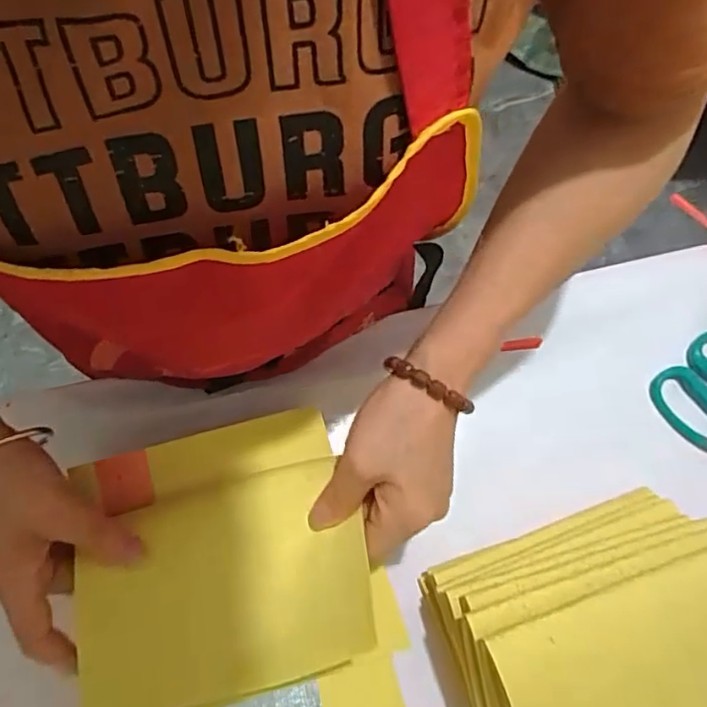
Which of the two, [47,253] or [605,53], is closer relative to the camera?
[47,253]

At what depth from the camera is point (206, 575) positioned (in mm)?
321

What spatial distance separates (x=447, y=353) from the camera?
0.307 metres

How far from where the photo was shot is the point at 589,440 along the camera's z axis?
0.572 meters

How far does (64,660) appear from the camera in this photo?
0.280 metres

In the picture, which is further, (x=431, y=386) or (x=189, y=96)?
(x=431, y=386)

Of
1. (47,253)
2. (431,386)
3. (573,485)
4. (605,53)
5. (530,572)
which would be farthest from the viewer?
(573,485)

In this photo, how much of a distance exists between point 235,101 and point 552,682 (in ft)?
1.030

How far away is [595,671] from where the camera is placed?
0.329 m

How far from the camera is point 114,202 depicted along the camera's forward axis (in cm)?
18.9

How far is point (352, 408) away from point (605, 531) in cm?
17.3

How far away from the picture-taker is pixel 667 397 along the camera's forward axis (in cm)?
46.9

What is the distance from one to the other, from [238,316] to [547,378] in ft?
1.373

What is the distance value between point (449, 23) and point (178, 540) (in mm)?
280

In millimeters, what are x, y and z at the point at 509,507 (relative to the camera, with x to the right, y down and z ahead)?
(140, 143, 587)

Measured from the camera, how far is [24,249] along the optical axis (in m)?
0.195

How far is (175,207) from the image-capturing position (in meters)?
0.196

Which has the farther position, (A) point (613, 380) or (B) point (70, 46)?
(A) point (613, 380)

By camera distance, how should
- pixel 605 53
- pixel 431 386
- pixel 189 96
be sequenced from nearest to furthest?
pixel 189 96 < pixel 605 53 < pixel 431 386

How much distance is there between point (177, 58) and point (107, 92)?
0.073 ft

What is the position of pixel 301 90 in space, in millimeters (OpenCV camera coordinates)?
(-17, -81, 176)

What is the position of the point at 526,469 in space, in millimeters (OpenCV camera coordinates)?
(157, 107, 590)
